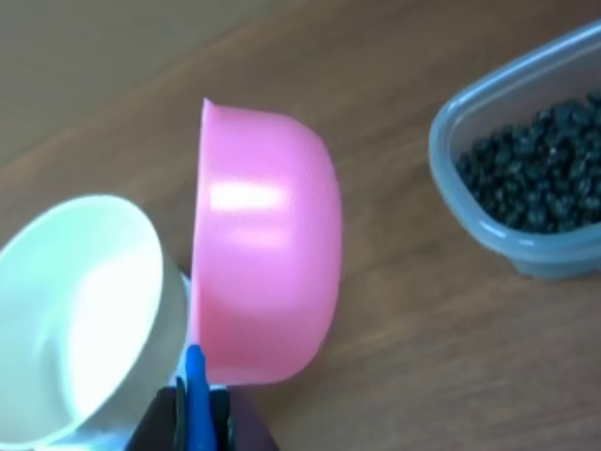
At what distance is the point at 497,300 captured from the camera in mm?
339

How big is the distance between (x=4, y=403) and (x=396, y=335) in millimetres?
254

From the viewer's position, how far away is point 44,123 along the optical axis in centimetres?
59.4

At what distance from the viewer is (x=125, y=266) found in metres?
0.384

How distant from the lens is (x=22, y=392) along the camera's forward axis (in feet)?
1.147

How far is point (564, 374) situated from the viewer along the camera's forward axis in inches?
12.15

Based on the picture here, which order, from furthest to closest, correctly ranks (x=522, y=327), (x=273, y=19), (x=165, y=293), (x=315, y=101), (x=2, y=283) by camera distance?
(x=273, y=19)
(x=315, y=101)
(x=2, y=283)
(x=522, y=327)
(x=165, y=293)

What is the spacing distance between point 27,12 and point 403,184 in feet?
1.283

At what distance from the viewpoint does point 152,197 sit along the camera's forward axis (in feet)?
1.608

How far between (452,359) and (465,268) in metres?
0.058

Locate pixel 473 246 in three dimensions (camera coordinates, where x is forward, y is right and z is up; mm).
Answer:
(361, 104, -13)

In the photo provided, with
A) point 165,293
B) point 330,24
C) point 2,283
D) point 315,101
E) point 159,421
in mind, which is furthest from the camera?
point 330,24

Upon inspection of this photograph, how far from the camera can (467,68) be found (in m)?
0.436

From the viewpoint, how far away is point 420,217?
0.384 metres

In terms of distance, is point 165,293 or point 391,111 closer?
point 165,293

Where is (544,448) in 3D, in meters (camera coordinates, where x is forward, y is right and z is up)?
(0.294, 0.118, -0.110)

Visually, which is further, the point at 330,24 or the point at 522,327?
the point at 330,24

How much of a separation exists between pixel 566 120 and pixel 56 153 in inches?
19.55

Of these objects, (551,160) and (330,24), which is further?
(330,24)

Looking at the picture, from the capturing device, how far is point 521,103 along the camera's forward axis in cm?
33.8

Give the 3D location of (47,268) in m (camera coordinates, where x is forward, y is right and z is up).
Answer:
(0.380, -0.187, -0.032)

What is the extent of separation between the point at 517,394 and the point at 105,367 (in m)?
0.252

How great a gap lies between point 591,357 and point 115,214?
28.6 centimetres
